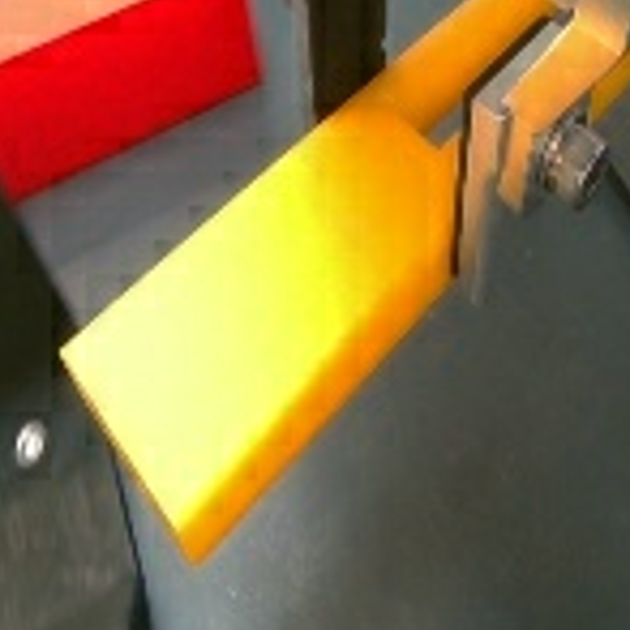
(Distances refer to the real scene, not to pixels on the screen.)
**Distance between the spot at pixel (165, 602) and the spot at pixel (490, 379) please
Tell me briefly.**
Around 12.2 centimetres.

**What's the distance from my viewpoint to the spot at pixel (567, 340)? Tell me briefly.**
Approximately 23.6 centimetres.

**Depth to the spot at pixel (280, 486), please. Tell me briefly.**
Close to 22.6 centimetres.

**hey which is further back, the spot at pixel (490, 379) or the spot at pixel (147, 27)
Tell me briefly.**
Looks like the spot at pixel (147, 27).

